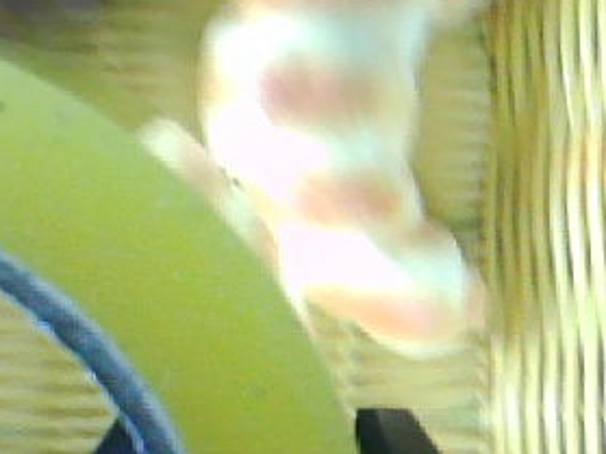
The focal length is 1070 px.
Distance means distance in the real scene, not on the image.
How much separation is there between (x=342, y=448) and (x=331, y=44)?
6.11 inches

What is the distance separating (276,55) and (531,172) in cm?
7.2

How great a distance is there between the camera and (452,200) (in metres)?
0.271

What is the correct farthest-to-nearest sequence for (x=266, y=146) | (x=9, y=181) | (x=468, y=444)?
(x=468, y=444) → (x=266, y=146) → (x=9, y=181)

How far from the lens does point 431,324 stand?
0.801 feet

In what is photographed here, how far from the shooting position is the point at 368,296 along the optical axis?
0.790 ft

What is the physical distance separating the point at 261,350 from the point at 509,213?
189 millimetres

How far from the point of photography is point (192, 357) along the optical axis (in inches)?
3.36

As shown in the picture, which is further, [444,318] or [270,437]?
[444,318]

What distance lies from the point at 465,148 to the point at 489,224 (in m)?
0.020

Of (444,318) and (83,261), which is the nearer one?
(83,261)

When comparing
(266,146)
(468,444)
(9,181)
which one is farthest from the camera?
(468,444)

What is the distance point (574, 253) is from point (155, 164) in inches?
7.20

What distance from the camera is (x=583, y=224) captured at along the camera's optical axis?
0.816 ft

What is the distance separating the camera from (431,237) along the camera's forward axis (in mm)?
243

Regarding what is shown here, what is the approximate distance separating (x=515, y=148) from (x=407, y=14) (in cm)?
5.0

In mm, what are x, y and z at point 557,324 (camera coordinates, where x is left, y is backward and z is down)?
(-60, -256, 23)

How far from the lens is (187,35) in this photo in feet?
0.895

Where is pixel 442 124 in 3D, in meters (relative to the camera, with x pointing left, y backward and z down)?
(-0.035, -0.272, -0.026)

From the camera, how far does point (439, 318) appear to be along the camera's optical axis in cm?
24.4

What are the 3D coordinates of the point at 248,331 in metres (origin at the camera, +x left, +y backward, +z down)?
(0.004, -0.087, 0.008)

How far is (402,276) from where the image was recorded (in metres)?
0.240

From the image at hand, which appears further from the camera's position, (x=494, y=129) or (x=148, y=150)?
(x=494, y=129)
